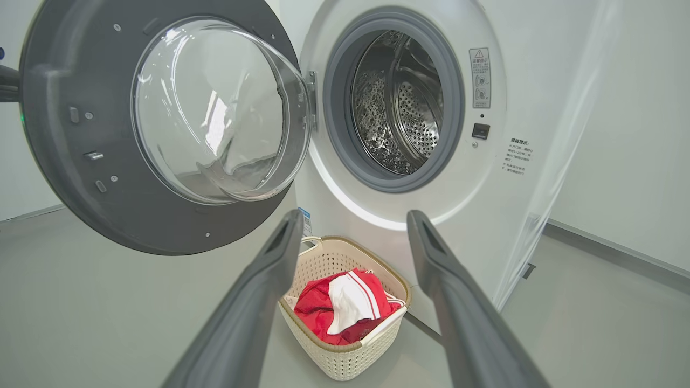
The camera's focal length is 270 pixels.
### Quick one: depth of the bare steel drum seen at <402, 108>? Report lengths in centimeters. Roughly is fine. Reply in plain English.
In this image, the depth of the bare steel drum seen at <402, 108> is roughly 49 cm.

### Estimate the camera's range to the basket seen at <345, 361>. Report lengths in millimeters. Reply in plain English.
The basket seen at <345, 361> has a depth from the camera of 441 mm.

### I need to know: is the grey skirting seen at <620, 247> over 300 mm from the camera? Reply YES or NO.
YES

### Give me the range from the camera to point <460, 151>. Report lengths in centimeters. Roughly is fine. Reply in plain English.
Seen from the camera, point <460, 151> lies at a depth of 41 cm.

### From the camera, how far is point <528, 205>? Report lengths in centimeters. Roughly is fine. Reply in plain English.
Along the camera's viewing axis, point <528, 205> is 35 cm out.

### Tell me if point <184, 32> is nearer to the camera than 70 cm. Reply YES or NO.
YES

